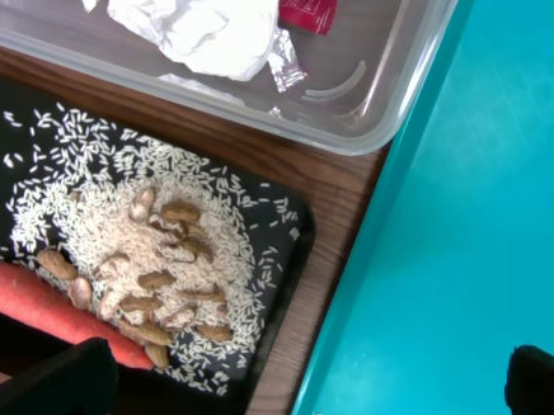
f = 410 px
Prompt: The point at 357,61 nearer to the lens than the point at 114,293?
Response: Yes

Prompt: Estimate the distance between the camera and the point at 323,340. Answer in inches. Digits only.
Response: 11.1

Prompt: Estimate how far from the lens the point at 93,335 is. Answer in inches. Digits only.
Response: 11.8

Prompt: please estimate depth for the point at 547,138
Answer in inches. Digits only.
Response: 9.2

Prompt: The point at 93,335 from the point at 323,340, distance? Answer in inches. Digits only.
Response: 6.4

